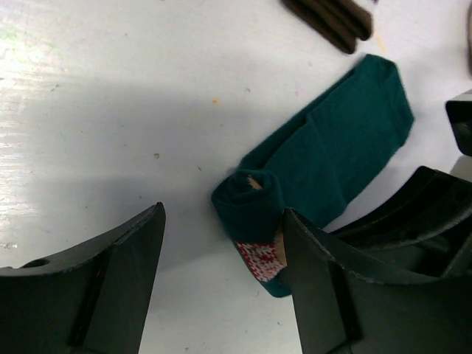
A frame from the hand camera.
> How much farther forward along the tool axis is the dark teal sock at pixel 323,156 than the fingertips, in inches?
Something like 2.3 inches.
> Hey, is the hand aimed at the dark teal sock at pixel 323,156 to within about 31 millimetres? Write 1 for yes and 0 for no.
0
